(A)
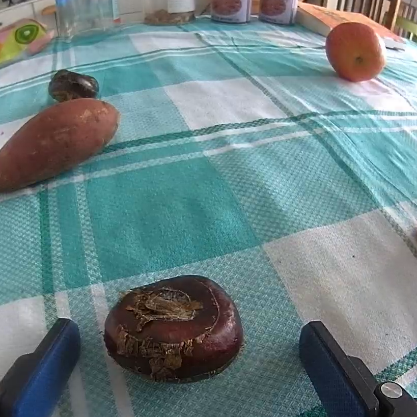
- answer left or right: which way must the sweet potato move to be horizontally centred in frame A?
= right
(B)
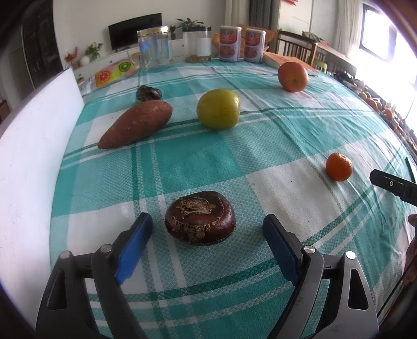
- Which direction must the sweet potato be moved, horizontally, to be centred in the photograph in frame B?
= right
